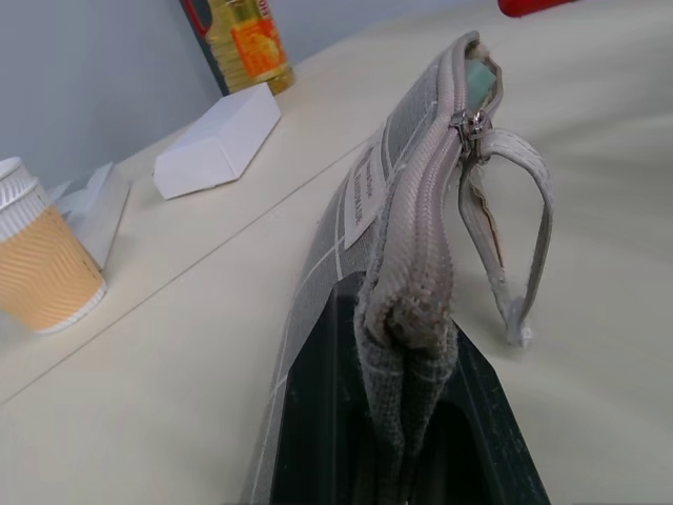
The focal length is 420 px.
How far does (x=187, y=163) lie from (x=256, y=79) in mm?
250

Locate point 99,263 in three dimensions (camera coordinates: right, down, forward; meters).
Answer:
(-0.175, 0.009, 0.307)

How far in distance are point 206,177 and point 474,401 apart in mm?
341

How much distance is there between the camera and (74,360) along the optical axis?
23.4cm

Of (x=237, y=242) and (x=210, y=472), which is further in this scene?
(x=237, y=242)

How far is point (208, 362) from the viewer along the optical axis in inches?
7.64

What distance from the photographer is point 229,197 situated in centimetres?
34.3

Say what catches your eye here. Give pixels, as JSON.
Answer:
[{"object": "pull cord", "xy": [519, 230]}]

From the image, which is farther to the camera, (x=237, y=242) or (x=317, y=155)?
(x=317, y=155)

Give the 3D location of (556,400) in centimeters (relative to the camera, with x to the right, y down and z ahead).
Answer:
(6.9, 4.6, 12.8)

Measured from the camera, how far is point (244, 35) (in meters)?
0.524

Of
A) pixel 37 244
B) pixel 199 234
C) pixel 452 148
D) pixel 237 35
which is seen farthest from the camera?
pixel 237 35

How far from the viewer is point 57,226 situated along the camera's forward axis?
0.838 feet

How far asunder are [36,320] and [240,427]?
183 mm

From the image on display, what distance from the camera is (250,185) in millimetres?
349

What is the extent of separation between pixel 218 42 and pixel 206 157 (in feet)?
0.893

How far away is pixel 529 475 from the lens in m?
0.054

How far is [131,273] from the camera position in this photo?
294 mm
